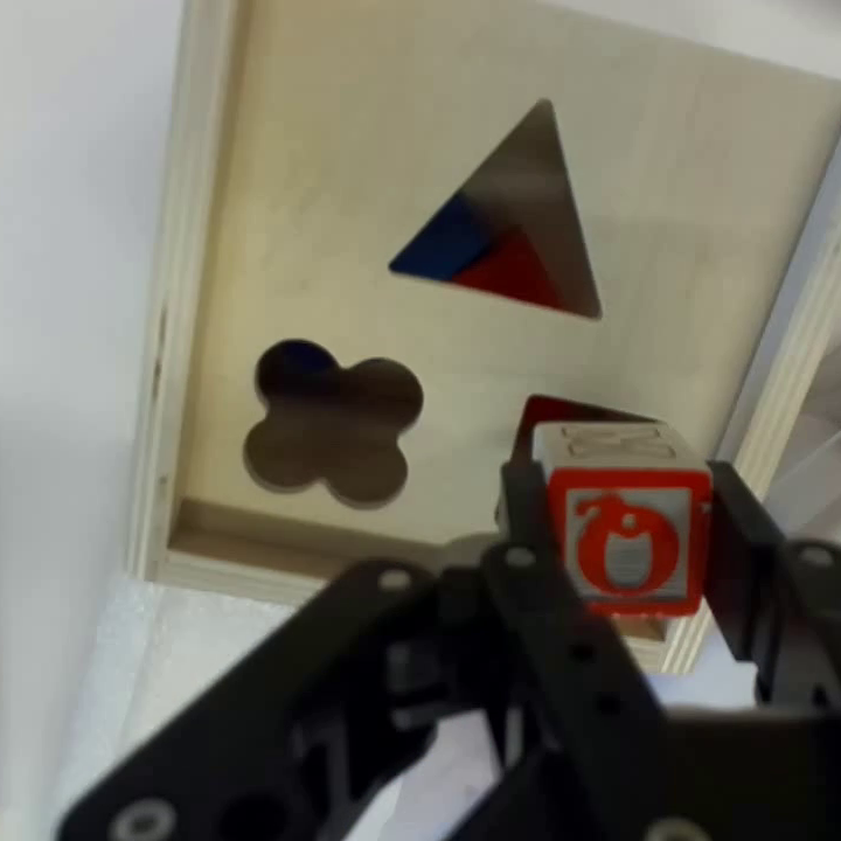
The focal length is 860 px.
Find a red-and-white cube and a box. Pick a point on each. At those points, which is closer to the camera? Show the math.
Red-and-white cube: at (625, 474), depth ≈ 15.6 cm
Box: at (345, 375), depth ≈ 19.8 cm
Comparison: 15.6 < 19.8
Answer: red-and-white cube
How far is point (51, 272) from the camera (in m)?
0.305
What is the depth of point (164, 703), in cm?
37.7
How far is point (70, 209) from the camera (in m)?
0.297
